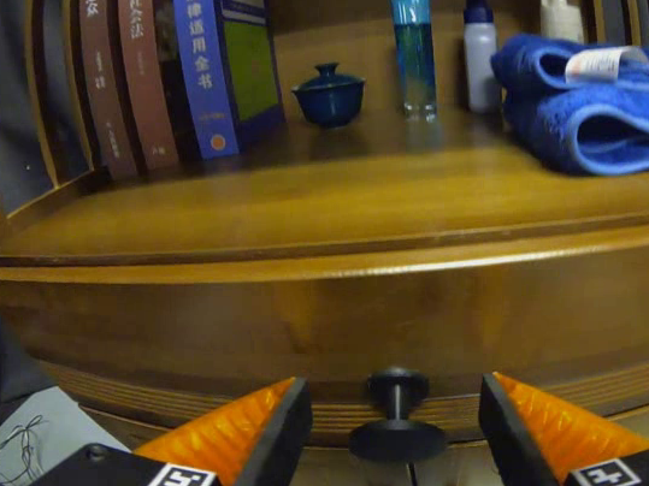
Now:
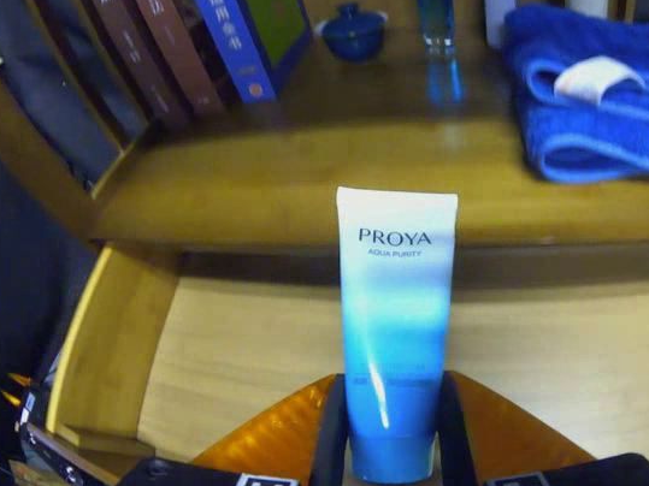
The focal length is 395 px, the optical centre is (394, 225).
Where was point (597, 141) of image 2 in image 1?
[627, 113]
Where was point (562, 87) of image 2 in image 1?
[574, 68]
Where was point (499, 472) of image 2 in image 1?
on the gripper
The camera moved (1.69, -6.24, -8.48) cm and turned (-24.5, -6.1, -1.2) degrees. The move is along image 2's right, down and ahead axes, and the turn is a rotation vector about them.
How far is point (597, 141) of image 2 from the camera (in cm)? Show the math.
Match in image 1: (627, 113)
Lens distortion: too large to triangulate
Depth by eye ≈ 19.3 cm
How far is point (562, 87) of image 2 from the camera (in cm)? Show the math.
Match in image 1: (574, 68)
Lens distortion: too large to triangulate
Depth by eye ≈ 19.5 cm
